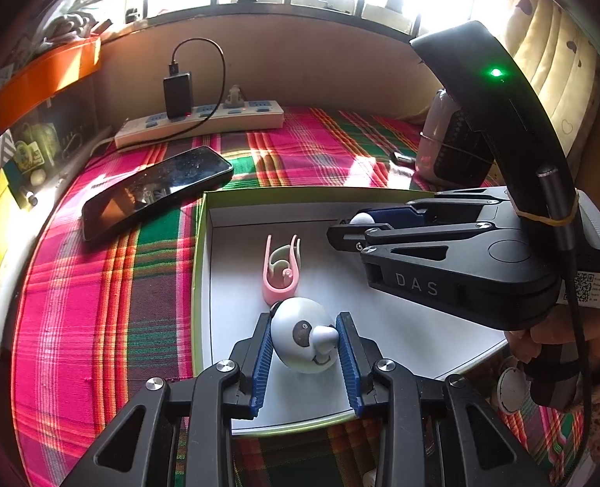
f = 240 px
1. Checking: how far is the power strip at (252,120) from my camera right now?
~30.2 cm
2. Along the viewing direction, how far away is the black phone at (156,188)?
~19.2 cm
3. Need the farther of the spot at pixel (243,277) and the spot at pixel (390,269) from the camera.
the spot at pixel (243,277)
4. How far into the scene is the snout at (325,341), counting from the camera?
~10.0 cm
